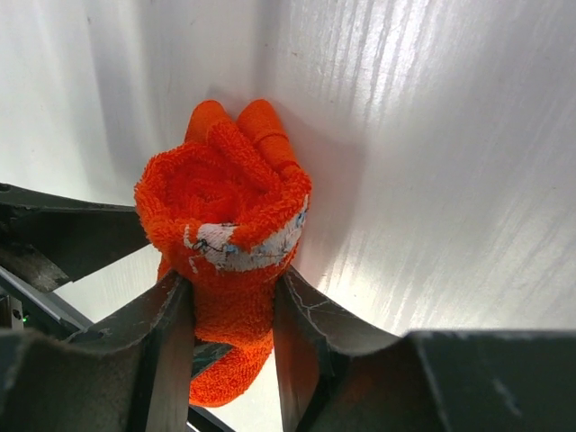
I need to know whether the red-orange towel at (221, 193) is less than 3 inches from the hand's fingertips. Yes
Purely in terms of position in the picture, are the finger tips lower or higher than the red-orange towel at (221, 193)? Lower
